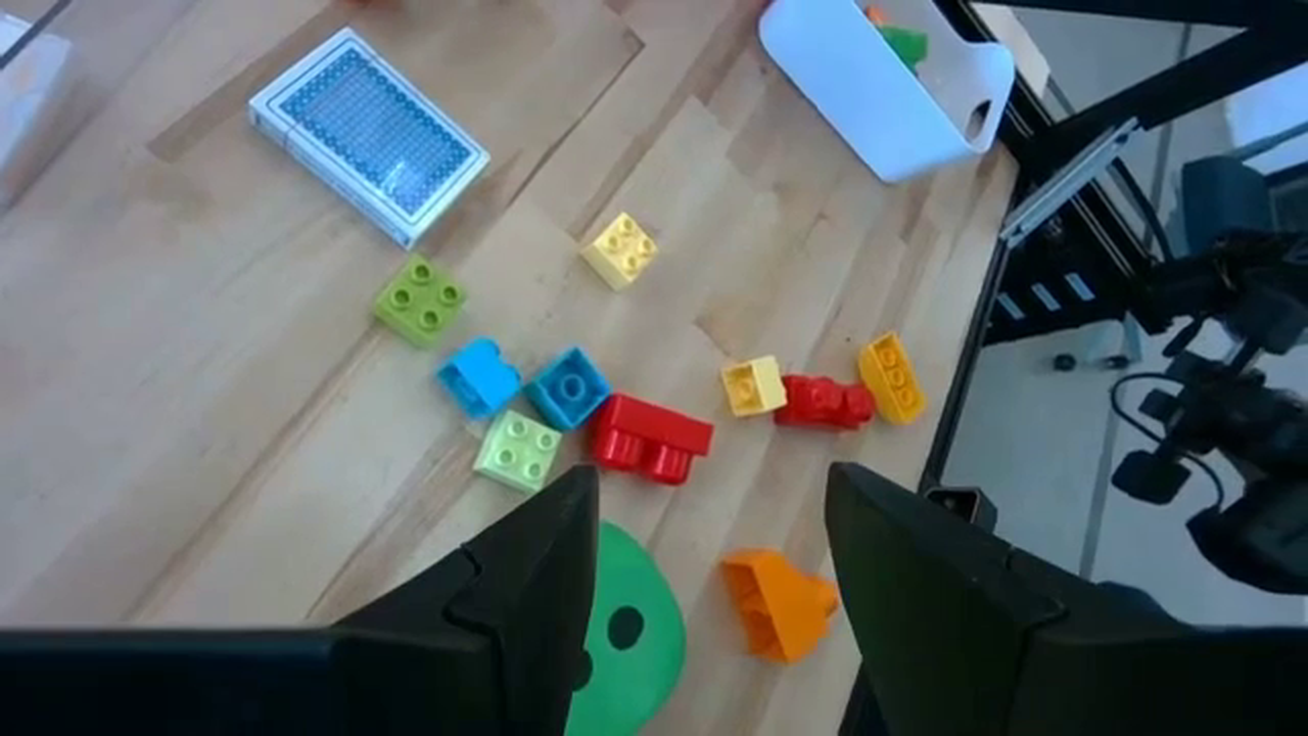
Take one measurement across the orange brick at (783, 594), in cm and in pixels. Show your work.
Physical size ≈ 6.7 cm
Edge pixels: (766, 548), (806, 655)
Size in pixels = √((806 − 766)² + (655 − 548)²) = 114 px
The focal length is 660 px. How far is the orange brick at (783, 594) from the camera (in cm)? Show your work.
Distance = focal length × physical size / size in pixels = 660 × 6.7 / 114 = 38.8 cm
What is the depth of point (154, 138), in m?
0.29
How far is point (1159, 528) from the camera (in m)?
2.38
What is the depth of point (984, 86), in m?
0.56
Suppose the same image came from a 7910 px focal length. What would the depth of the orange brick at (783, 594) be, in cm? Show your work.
Distance = focal length × physical size / size in pixels = 7910 × 6.7 / 114 = 464.9 cm
